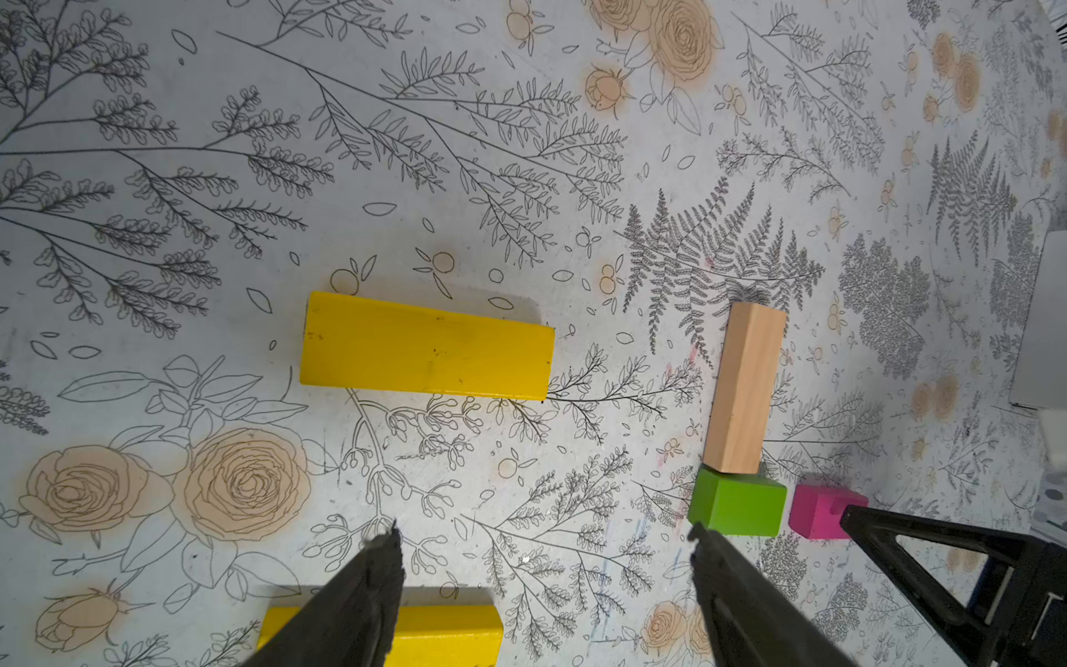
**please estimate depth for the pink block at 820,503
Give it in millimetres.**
Approximately 239 millimetres

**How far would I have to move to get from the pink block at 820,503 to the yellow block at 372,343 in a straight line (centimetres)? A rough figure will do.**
Approximately 28 centimetres

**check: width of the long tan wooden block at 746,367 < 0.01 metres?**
No

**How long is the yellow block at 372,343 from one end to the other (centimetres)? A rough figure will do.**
Approximately 9 centimetres

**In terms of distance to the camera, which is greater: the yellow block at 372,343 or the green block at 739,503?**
The green block

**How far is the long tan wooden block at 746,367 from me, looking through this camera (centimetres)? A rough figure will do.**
Approximately 20 centimetres

